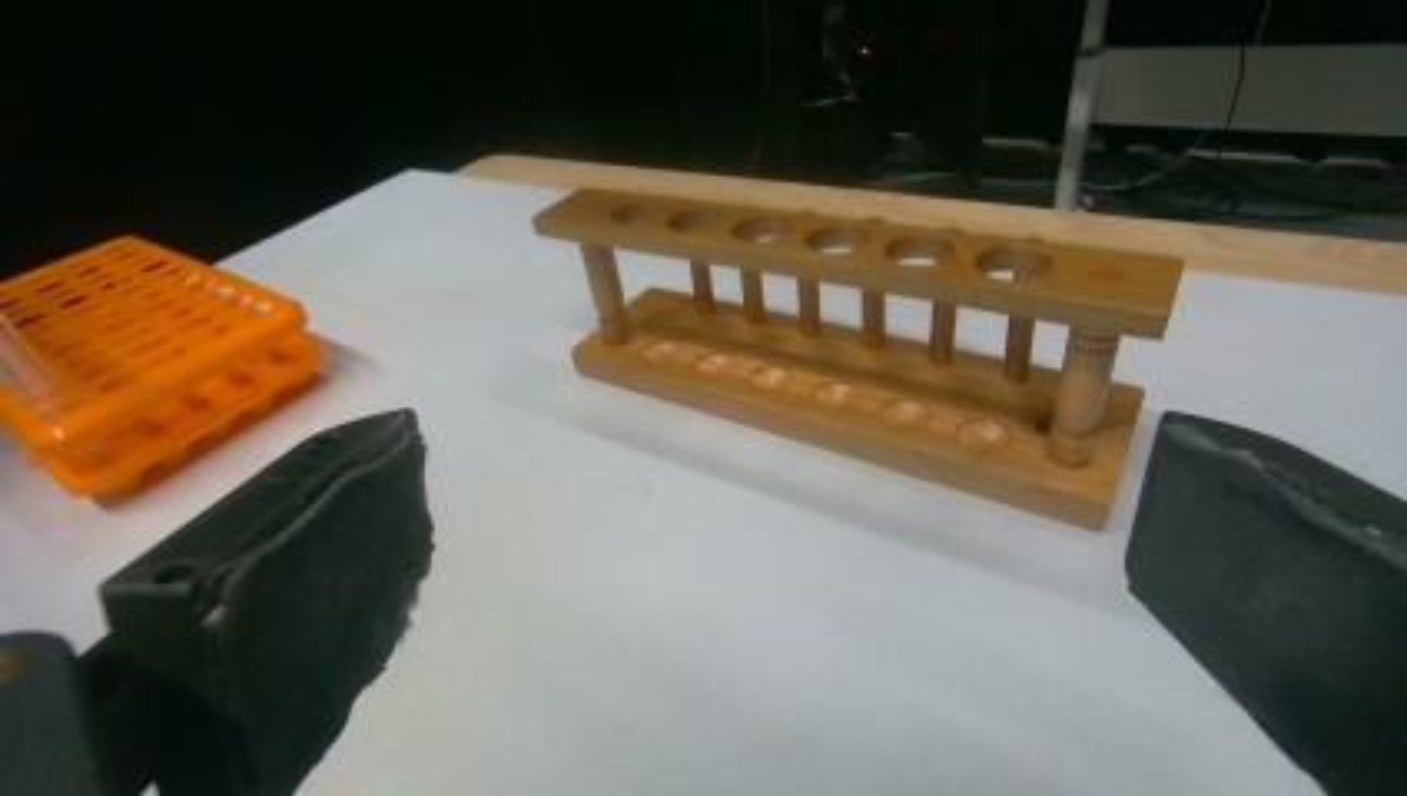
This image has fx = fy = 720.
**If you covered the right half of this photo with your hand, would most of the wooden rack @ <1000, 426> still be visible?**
no

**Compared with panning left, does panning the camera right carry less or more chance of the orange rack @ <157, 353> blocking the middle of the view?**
less

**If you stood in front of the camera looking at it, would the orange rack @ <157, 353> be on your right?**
yes

